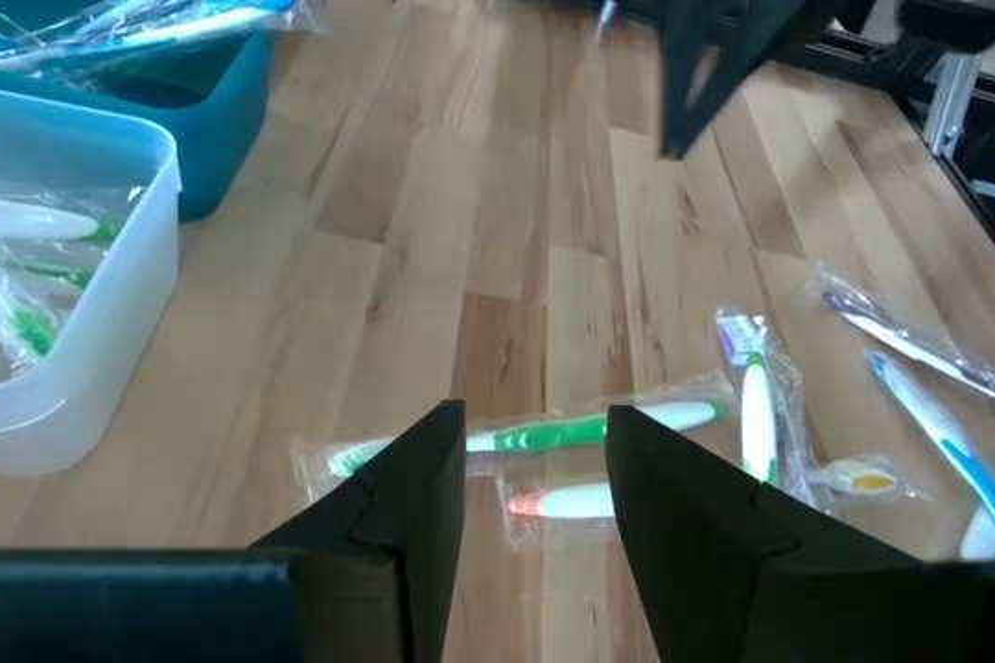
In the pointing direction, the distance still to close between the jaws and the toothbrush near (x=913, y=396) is 20 centimetres.
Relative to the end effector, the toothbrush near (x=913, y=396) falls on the right.
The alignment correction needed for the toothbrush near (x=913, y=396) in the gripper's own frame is 22 centimetres to the right and 9 centimetres down.
